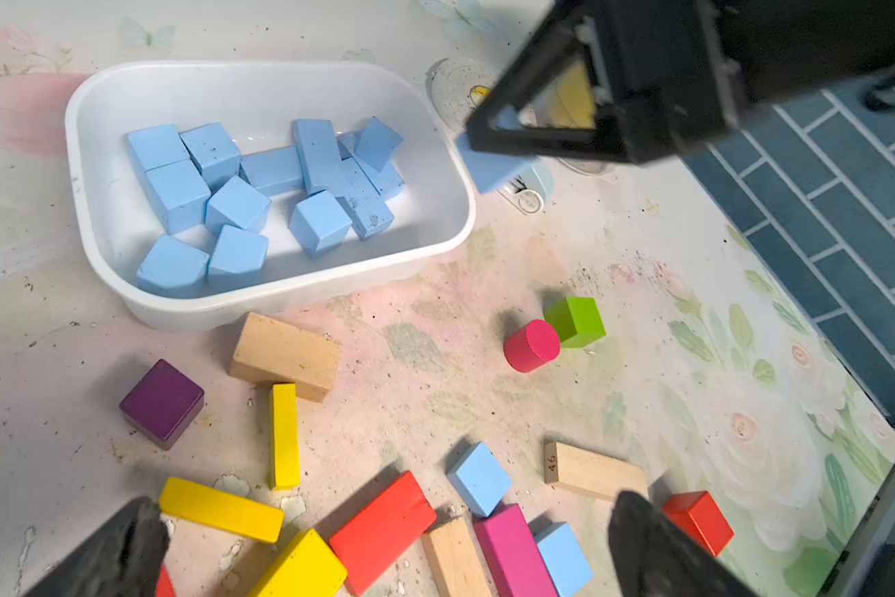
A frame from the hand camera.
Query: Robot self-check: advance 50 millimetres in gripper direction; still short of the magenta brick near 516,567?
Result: Yes
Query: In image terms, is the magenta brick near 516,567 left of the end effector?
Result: No
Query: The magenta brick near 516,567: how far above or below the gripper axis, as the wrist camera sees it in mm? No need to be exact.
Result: Down: 191 millimetres
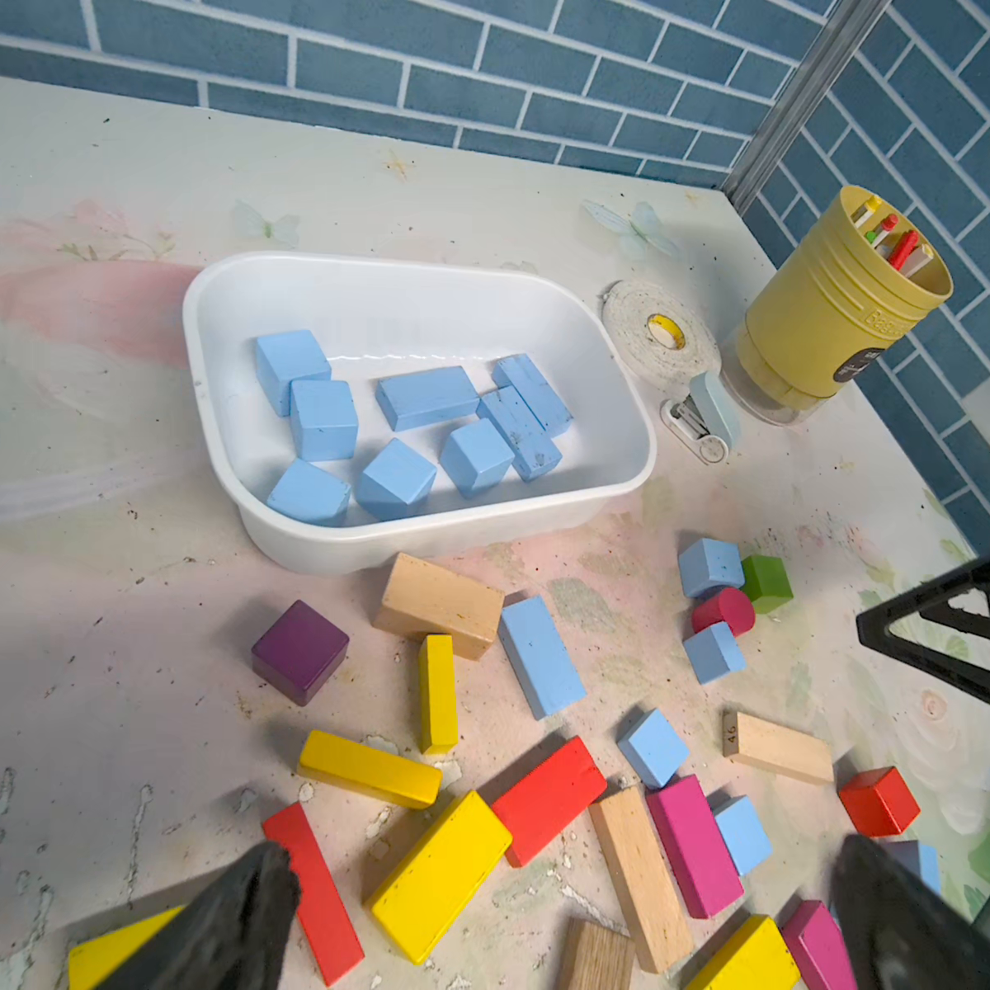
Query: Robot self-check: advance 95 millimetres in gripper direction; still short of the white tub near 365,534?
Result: Yes
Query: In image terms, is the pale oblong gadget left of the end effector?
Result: No
